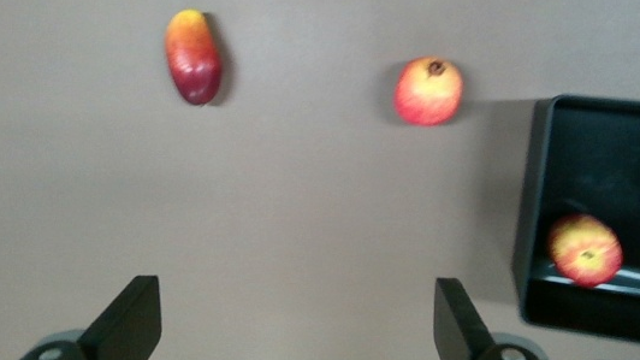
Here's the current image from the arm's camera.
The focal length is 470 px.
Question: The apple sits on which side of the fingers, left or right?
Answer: I'd say right.

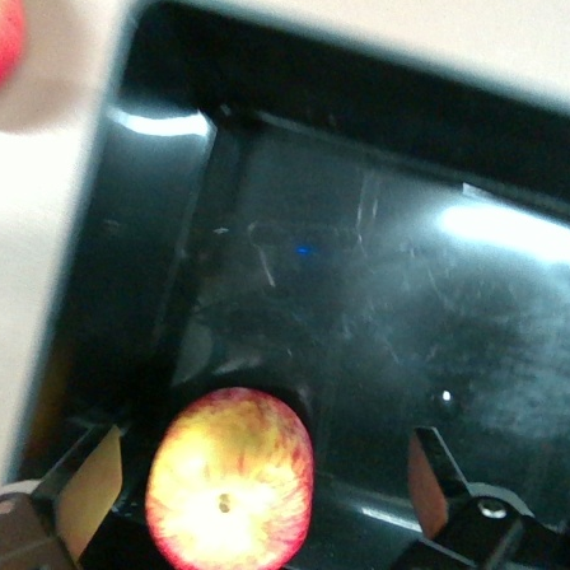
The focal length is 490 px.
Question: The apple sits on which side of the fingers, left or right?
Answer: I'd say left.

